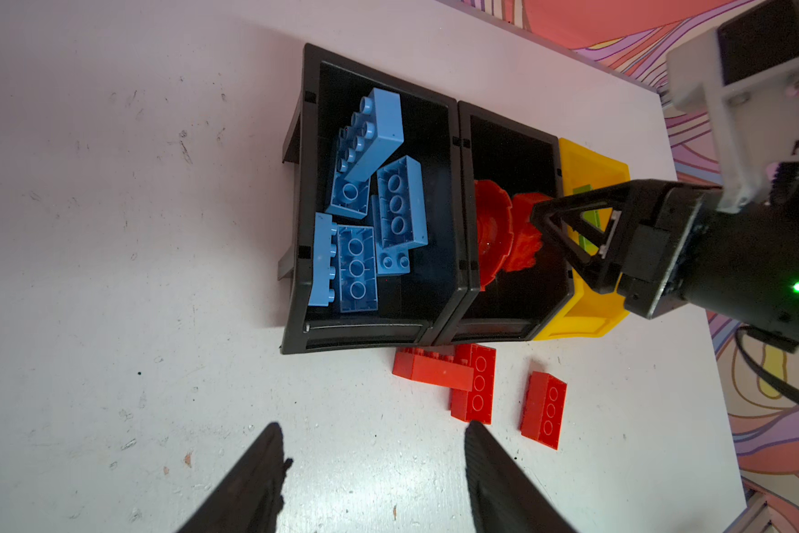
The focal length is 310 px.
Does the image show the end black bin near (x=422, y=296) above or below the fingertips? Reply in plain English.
In the image, the end black bin near (x=422, y=296) is above the fingertips.
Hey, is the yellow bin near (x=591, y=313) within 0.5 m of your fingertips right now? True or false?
True
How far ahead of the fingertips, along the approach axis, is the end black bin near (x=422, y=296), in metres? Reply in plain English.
To be level with the end black bin near (x=422, y=296), the gripper must still advance 0.152 m.
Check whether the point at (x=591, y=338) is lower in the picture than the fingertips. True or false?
False.
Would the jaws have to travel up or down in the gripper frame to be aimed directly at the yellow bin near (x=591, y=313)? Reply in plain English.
To aim directly at the yellow bin near (x=591, y=313), the end effector must shift, in its own frame, down.
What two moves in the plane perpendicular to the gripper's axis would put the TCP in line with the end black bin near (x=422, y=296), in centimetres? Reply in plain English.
To line the gripper up with the end black bin near (x=422, y=296) in its own frame, it should move 4.1 cm to the right and 4.5 cm down.
